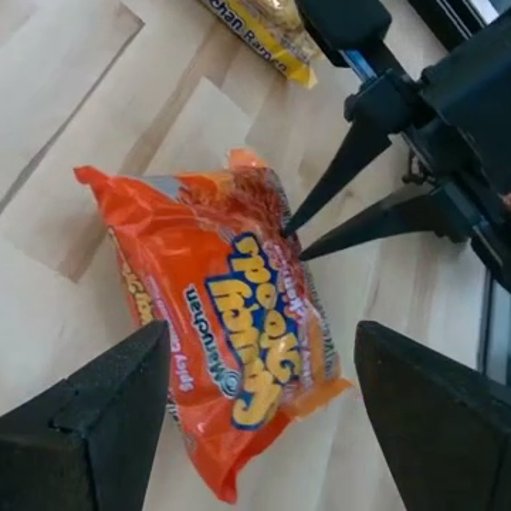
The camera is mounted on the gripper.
* **the orange Maruchan noodle packet located at (216, 277) left-right relation to gripper:** left
* **forward TCP travel left to the orange Maruchan noodle packet located at (216, 277):** 9 cm
